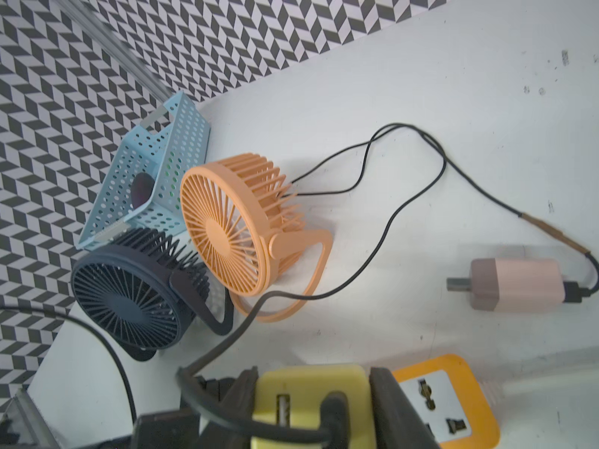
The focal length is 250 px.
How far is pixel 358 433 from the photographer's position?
7.0 centimetres

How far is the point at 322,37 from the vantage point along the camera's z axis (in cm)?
44.8

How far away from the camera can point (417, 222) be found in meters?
0.242

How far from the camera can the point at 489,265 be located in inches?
6.89

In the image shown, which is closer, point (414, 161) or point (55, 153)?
point (414, 161)

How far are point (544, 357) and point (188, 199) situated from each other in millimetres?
297

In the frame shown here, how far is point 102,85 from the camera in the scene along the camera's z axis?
577 mm

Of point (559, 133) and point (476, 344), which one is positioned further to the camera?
point (559, 133)

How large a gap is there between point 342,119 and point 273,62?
25.3cm

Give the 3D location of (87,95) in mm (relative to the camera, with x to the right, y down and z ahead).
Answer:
(-472, -266, 556)

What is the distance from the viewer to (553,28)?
0.886 feet

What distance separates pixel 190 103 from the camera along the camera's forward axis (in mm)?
500

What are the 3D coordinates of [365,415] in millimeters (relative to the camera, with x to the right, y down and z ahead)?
(19, 52, 72)

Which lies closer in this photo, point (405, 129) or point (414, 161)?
point (414, 161)

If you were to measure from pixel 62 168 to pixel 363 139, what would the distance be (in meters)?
0.616

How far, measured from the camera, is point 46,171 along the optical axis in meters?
0.504

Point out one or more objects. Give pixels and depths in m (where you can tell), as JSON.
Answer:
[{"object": "yellow adapter", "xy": [310, 388]}, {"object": "pink adapter", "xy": [516, 284], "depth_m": 0.164}]

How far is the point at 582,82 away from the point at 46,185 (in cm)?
81.5
